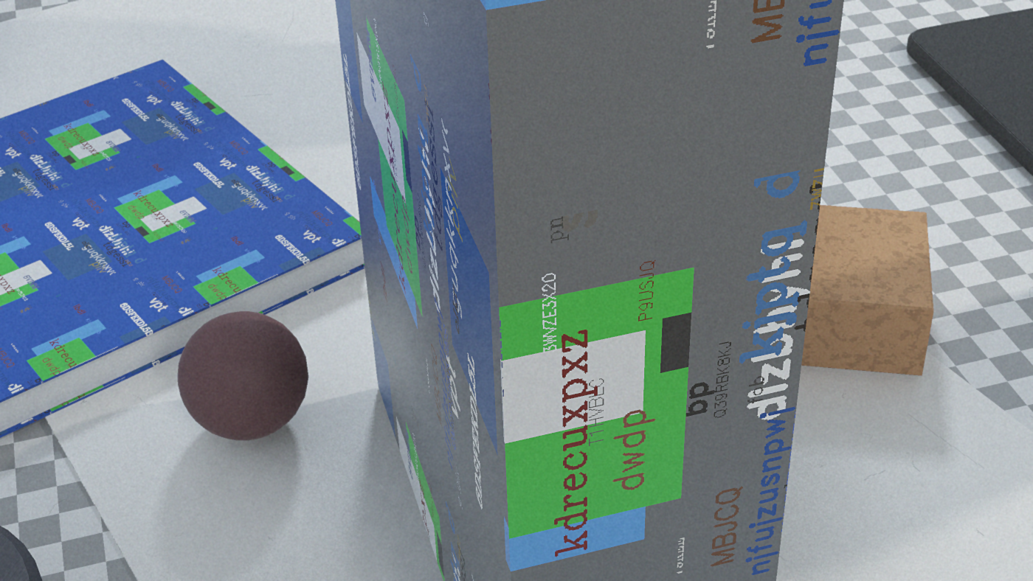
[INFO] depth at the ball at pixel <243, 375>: 45.7 cm
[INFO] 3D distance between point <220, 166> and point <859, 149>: 24.7 cm
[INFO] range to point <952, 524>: 44.7 cm
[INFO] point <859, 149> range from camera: 60.4 cm
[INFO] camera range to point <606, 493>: 31.6 cm
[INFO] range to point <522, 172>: 26.1 cm
